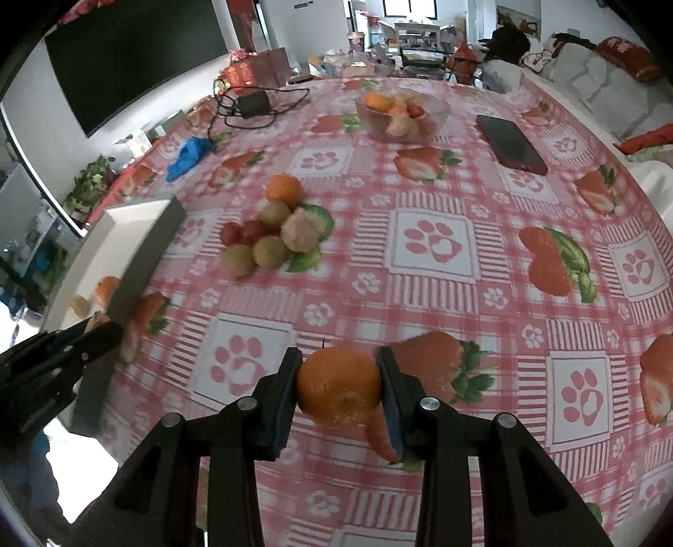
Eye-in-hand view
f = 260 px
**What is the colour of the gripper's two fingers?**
Black

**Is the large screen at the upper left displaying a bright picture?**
No, the large screen is dark.

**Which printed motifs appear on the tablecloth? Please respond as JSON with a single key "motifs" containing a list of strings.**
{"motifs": ["strawberries", "paw prints", "checks", "stripes", "flowers"]}

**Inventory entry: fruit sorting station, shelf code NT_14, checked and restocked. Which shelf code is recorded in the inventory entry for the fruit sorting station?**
NT_14

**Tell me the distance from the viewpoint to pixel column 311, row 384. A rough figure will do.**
9 cm.

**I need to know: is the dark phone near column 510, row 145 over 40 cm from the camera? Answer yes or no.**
No.

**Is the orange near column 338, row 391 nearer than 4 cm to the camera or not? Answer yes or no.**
No.

